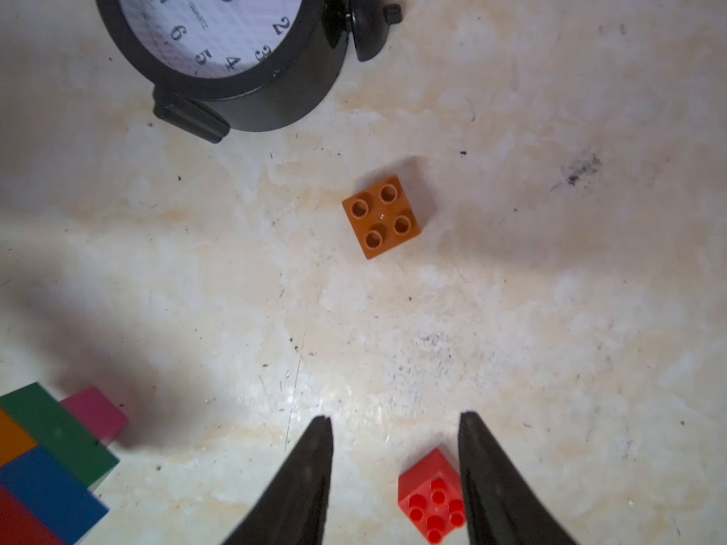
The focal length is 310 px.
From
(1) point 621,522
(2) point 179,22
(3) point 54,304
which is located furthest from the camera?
(3) point 54,304

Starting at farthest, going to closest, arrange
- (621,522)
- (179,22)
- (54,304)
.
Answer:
(54,304)
(621,522)
(179,22)

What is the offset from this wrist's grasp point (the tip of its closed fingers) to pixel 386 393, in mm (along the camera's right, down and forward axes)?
(6, 19, 93)

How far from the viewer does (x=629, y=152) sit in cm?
15.6

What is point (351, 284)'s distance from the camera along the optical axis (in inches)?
7.27

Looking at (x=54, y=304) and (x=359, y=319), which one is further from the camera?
(x=54, y=304)

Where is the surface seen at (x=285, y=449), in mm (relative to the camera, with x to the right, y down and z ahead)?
(-48, 105, 200)

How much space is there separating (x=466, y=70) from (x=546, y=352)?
6.21 inches

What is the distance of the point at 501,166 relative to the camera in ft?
0.55

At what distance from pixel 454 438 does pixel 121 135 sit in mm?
263

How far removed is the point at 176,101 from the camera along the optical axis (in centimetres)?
14.5

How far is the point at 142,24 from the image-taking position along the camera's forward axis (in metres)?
0.15

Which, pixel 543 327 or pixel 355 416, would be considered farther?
pixel 355 416

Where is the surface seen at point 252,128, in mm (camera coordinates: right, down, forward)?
(-60, -74, 174)

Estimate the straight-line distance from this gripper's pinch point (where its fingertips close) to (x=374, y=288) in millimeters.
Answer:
97

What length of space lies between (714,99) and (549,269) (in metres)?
0.12

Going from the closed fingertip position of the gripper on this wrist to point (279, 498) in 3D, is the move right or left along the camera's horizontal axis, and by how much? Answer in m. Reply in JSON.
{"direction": "left", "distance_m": 0.026}

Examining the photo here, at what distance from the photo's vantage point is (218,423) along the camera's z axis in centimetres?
20.5

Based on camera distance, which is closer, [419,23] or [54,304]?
[419,23]

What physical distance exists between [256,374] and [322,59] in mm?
169

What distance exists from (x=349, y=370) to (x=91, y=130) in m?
0.20

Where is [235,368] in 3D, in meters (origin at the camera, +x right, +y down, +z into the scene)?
(-0.079, 0.056, 0.199)

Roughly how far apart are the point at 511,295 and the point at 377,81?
137 mm

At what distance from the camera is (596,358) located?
0.17m

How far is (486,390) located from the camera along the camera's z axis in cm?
18.0

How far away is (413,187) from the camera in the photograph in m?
0.17

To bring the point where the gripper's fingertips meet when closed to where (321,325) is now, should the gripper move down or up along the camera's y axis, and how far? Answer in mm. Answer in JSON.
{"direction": "up", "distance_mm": 19}
